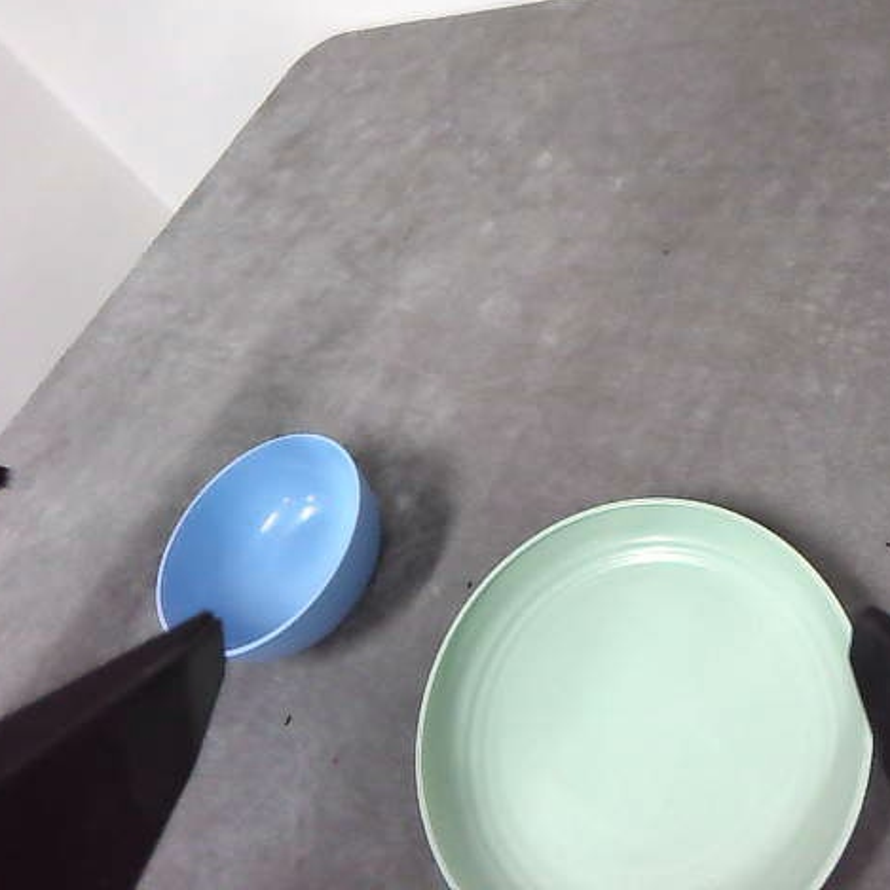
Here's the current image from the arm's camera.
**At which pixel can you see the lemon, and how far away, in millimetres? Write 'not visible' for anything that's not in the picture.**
not visible

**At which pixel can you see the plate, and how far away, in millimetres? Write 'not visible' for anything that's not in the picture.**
column 646, row 701, 386 millimeters

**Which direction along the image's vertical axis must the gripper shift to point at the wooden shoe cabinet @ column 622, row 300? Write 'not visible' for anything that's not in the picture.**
not visible

